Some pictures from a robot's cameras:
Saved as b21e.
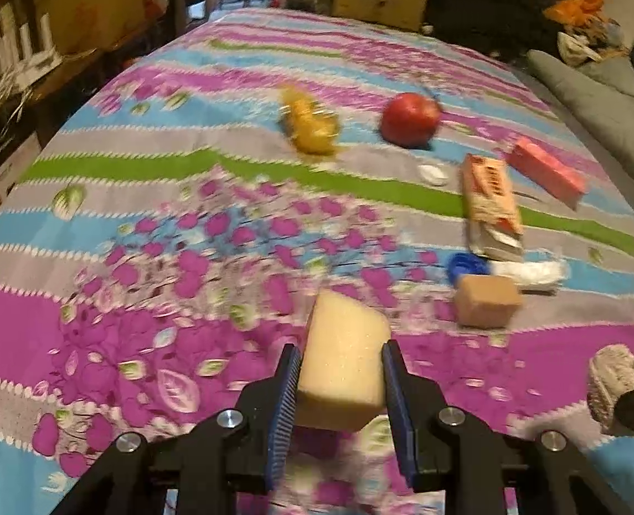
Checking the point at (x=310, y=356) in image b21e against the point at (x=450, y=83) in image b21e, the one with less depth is the point at (x=310, y=356) in image b21e.
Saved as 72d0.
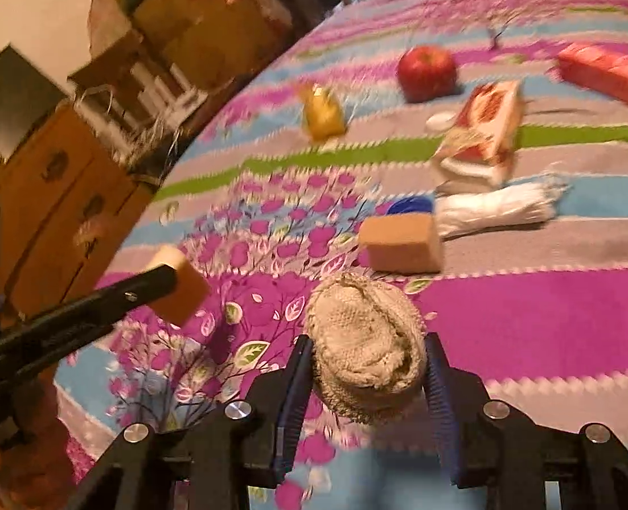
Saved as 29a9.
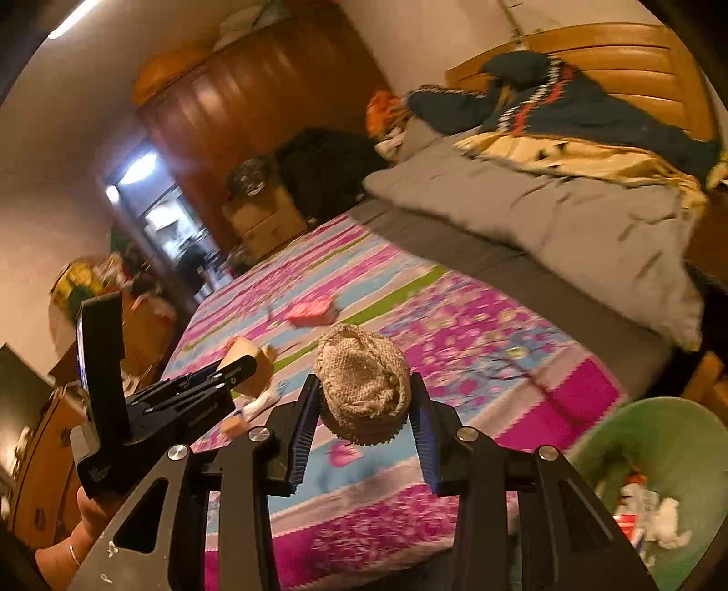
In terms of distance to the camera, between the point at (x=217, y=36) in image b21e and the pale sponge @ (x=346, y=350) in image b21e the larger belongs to the point at (x=217, y=36) in image b21e.
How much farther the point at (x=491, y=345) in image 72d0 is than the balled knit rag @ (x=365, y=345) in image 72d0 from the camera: 6.2 cm.
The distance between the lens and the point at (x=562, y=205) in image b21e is 39.5 cm.
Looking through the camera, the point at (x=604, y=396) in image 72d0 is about 11.9 cm away.
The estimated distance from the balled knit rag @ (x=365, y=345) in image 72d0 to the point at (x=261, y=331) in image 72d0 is 15.8 cm.
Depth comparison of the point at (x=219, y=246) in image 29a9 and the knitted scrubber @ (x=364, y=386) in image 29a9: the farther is the point at (x=219, y=246) in image 29a9.
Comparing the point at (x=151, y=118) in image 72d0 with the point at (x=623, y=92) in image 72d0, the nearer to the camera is the point at (x=623, y=92) in image 72d0.
